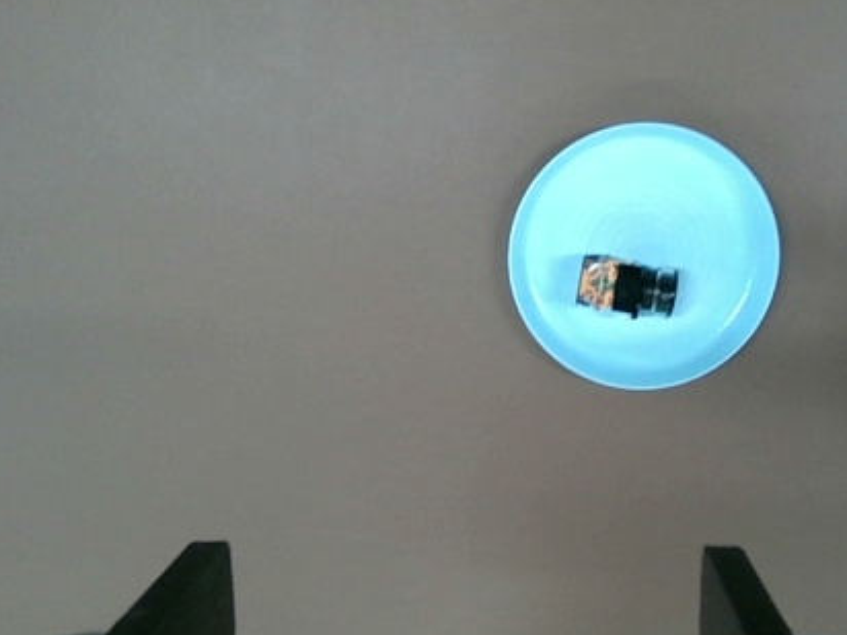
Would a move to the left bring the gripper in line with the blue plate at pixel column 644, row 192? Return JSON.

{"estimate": false}

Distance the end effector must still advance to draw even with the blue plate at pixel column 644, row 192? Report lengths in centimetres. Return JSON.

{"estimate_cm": 40.1}

